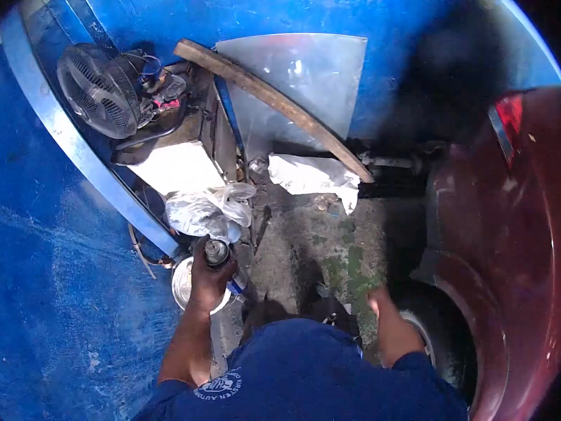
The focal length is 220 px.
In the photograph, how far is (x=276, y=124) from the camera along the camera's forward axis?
1407 mm

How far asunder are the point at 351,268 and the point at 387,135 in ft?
3.177

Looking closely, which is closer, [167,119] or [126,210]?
[167,119]

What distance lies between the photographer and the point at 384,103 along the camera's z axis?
46.54 inches

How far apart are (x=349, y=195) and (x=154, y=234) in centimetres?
124.8

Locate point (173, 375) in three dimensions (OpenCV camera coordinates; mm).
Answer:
(-616, 978, 879)

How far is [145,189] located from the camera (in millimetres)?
988

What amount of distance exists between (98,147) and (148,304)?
75.9 centimetres

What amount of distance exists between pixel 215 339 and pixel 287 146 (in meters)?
1.397

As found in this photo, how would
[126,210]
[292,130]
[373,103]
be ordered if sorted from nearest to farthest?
1. [126,210]
2. [373,103]
3. [292,130]

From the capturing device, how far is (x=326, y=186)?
138.1 cm

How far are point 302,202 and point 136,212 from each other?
1.054 metres

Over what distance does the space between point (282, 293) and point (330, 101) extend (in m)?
1.315

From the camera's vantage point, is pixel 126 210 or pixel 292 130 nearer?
pixel 126 210

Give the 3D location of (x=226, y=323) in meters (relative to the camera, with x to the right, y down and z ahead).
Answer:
(-0.331, 0.699, 1.181)

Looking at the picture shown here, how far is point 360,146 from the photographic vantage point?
1.419m

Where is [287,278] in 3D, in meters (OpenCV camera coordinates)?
(0.047, 0.434, 1.329)

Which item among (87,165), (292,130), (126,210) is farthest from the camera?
(292,130)

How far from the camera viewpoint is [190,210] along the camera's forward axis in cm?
100.9

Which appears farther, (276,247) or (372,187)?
(372,187)

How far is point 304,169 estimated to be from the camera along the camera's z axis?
1.320 metres

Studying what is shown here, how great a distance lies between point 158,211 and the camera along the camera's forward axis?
101.5cm

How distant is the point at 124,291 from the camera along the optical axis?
28.64 inches
